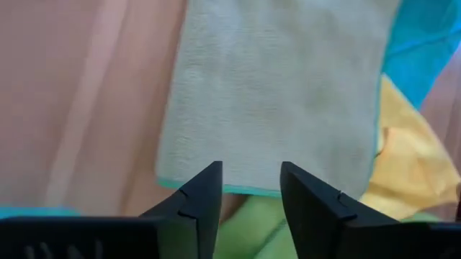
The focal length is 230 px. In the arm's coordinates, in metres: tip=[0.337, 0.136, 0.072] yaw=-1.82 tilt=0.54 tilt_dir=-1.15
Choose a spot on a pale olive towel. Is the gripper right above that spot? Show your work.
Pale olive towel: at (272, 103)
Where the gripper would land: (202, 153)
Error right in the picture: about 0.065 m
Error up in the picture: about 0.042 m
Picture right, in the arm's axes = (cos(yaw), sin(yaw)) = (cos(-1.82), sin(-1.82)) = (-0.247, -0.969)
Picture up, in the arm's axes = (-sin(yaw), cos(yaw)) = (0.969, -0.247)
Move = error right * picture right + error up * picture up = 0.065 * (-0.247, -0.969) + 0.042 * (0.969, -0.247) = (0.025, -0.073) m
Target = tip + move = (0.337, 0.136) + (0.025, -0.073) = (0.362, 0.063) m
Distance to move = sqrt(0.025^2 + (-0.073)^2) = 0.077 m
Lined up (within 0.02 m)? 0.077 >= 0.02, so no
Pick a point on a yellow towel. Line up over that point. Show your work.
Yellow towel: at (415, 178)
Where the gripper would land: (202, 153)
Error right in the picture: about 0.268 m
Error up in the picture: about -0.044 m
Picture right, in the arm's axes = (cos(yaw), sin(yaw)) = (cos(-1.82), sin(-1.82)) = (-0.247, -0.969)
Picture up, in the arm's axes = (-sin(yaw), cos(yaw)) = (0.969, -0.247)
Move = error right * picture right + error up * picture up = 0.268 * (-0.247, -0.969) + (-0.044) * (0.969, -0.247) = (-0.109, -0.249) m
Target = tip + move = (0.337, 0.136) + (-0.109, -0.249) = (0.228, -0.113) m
Distance to move = sqrt((-0.109)^2 + (-0.249)^2) = 0.272 m
Lined up before moving (within 0.02 m)? 0.272 >= 0.02, so no
